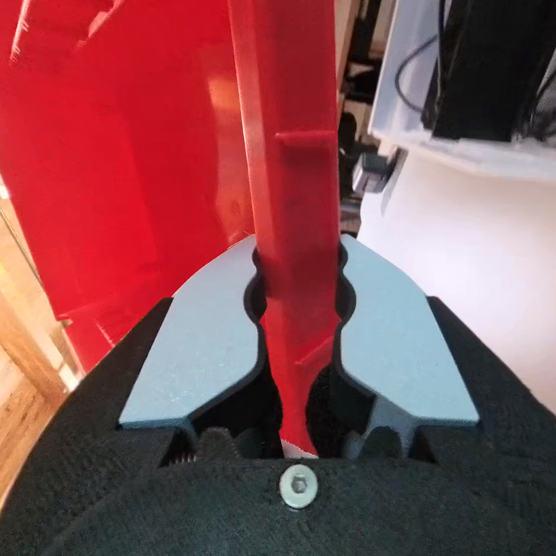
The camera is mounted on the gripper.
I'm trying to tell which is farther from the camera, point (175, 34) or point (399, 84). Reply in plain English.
That would be point (399, 84).
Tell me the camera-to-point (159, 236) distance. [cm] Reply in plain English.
The depth is 31.5 centimetres.
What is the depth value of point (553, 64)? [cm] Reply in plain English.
It's 22.6 centimetres away.
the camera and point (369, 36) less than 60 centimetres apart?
Nope.
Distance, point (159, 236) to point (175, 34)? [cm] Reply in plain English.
Estimated: 17.4 centimetres.
